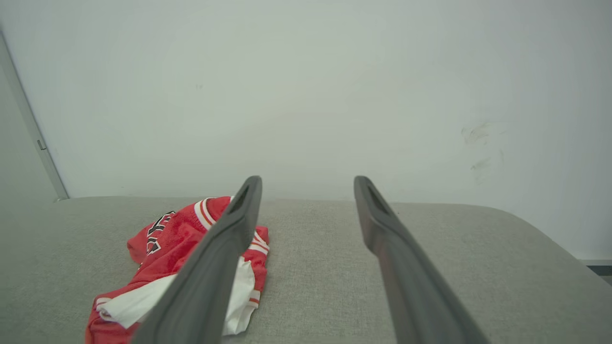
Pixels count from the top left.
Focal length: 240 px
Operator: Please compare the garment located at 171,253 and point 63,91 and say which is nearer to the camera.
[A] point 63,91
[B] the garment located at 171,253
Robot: B
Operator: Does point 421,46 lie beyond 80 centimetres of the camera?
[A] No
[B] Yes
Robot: A
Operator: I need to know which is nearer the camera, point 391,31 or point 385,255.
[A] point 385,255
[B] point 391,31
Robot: A
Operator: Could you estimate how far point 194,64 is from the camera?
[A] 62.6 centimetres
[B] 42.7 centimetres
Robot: A
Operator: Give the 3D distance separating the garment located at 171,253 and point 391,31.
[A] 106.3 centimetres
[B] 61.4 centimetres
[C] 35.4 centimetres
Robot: B
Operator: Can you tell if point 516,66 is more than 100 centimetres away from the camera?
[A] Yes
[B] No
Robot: B
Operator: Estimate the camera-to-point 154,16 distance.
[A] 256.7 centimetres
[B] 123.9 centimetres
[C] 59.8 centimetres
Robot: C
